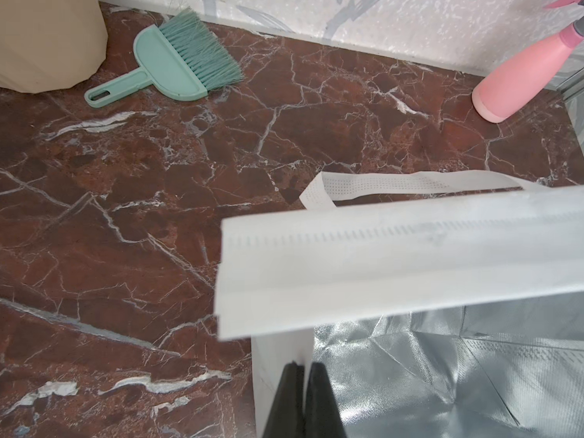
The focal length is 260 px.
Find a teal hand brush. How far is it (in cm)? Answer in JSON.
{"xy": [186, 62], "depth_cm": 37.0}
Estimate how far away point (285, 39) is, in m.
0.44
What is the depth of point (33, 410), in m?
0.24
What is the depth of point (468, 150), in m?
0.48
